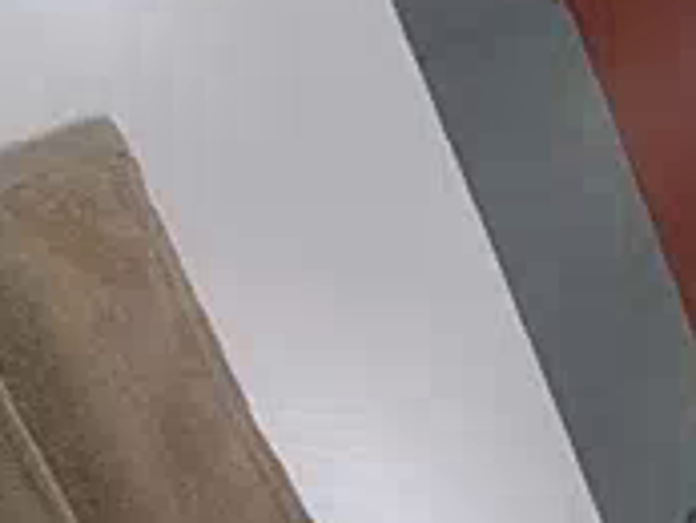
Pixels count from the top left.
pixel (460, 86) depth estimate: 5.8 feet
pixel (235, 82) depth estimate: 1.2 feet
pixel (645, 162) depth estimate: 7.3 feet
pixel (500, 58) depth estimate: 6.2 feet
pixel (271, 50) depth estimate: 1.3 feet
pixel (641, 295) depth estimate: 6.9 feet
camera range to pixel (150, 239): 1.1 feet
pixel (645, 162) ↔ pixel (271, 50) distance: 6.5 feet
